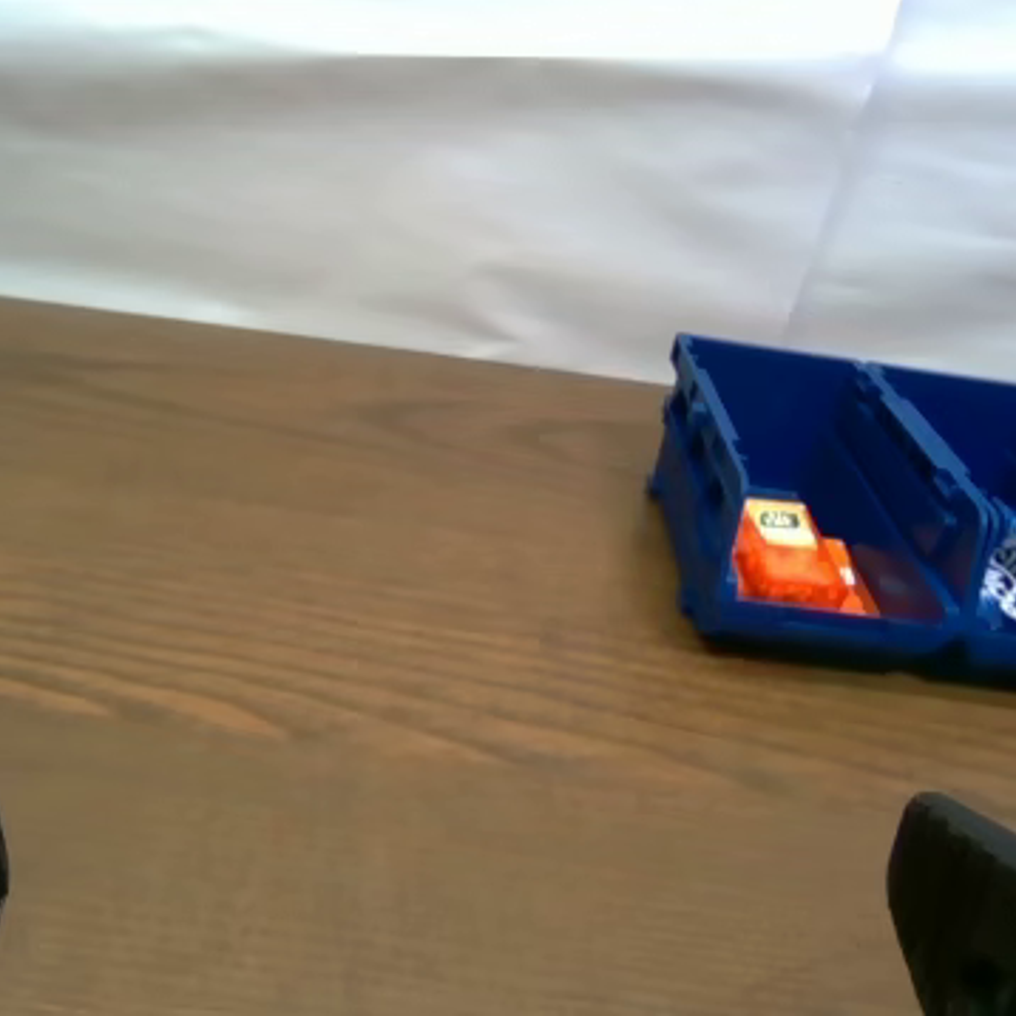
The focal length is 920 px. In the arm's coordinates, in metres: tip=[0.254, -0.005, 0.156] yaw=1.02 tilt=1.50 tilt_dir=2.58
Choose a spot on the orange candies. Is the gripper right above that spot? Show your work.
Orange candies: pixel (798, 557)
Going straight down, the gripper lands: below the image
Gap right in the image: about 0.158 m
Gap up in the image: about 0.270 m
Image right, in the arm's axes = (cos(yaw), sin(yaw)) = (cos(1.02), sin(1.02)) = (0.523, 0.852)
Image up, in the arm's axes = (-sin(yaw), cos(yaw)) = (-0.852, 0.523)
Move = gap right * image right + gap up * image up = 0.158 * (0.523, 0.852) + 0.270 * (-0.852, 0.523) = (-0.147, 0.276) m
Goal = tip + move = (0.254, -0.005) + (-0.147, 0.276) = (0.107, 0.271) m
Distance to move = sqrt((-0.147)^2 + 0.276^2) = 0.313 m
Lined up (within 0.02 m)? 0.313 >= 0.02, so no
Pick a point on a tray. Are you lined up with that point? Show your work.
Tray: pixel (875, 446)
Going straight down, the gripper lands: below the image
Gap right in the image: about 0.201 m
Gap up in the image: about 0.328 m
Image right, in the arm's axes = (cos(yaw), sin(yaw)) = (cos(1.02), sin(1.02)) = (0.523, 0.852)
Image up, in the arm's axes = (-sin(yaw), cos(yaw)) = (-0.852, 0.523)
Move = gap right * image right + gap up * image up = 0.201 * (0.523, 0.852) + 0.328 * (-0.852, 0.523) = (-0.174, 0.343) m
Goal = tip + move = (0.254, -0.005) + (-0.174, 0.343) = (0.080, 0.338) m
Distance to move = sqrt((-0.174)^2 + 0.343^2) = 0.385 m
Lined up (within 0.02 m)? 0.385 >= 0.02, so no
